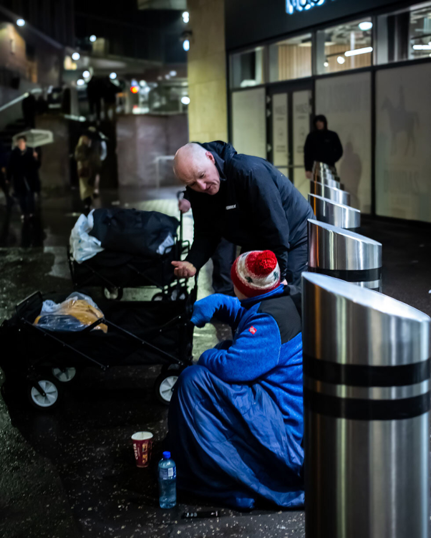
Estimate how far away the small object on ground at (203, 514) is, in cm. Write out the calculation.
Edge pixels: (181, 515), (220, 513)
Physical size ≈ 18.0 cm
Size in the image = √((220 - 181)² + (515 - 513)²) = 39 px
Focal length ≈ 750 px
Distance = focal length · physical size / size in the image = 750 · 18.0 / 39 = 346.2 cm
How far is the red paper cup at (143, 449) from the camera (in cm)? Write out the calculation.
Edge pixels: (143, 431), (138, 467)
Physical size ≈ 19.6 cm
Size in the image = √((143 - 138)² + (467 - 431)²) = 36 px
Distance = focal length · physical size / size in the image = 750 · 19.6 / 36 = 408.3 cm
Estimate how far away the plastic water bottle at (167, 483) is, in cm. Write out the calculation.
Edge pixels: (166, 451), (167, 508)
Physical size ≈ 27.2 cm
Size in the image = √((167 - 166)² + (508 - 451)²) = 57 px
Distance = focal length · physical size / size in the image = 750 · 27.2 / 57 = 357.9 cm
